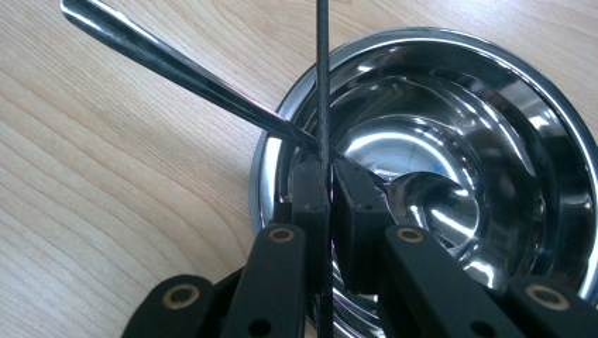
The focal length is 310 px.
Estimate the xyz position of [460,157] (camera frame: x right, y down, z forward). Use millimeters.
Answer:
(83, -6, 157)

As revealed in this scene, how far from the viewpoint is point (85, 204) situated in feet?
0.513

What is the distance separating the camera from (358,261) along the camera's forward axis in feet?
0.251

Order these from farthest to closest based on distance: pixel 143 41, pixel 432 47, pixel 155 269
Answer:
1. pixel 155 269
2. pixel 432 47
3. pixel 143 41

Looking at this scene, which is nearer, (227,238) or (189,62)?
(189,62)

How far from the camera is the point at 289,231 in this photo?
72 millimetres

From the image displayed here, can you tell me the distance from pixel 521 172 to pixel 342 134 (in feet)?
0.277

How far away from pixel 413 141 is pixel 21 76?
0.217 meters

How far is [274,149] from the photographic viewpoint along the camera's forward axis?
113 millimetres

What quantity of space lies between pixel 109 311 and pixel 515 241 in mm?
186

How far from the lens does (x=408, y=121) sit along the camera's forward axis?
0.525 ft

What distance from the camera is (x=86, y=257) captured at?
151mm

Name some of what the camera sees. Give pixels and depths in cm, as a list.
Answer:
- pale wooden tabletop (106, 197): 15.8 cm
- round polished steel bowl (550, 141): 13.0 cm
- shiny steel spoon (213, 79): 9.8 cm

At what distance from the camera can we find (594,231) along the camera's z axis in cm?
11.6

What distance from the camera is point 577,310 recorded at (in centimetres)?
5.1

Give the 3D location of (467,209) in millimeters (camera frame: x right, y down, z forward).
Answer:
(79, 19, 142)

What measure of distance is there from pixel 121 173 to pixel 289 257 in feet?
0.439

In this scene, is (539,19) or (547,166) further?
(539,19)
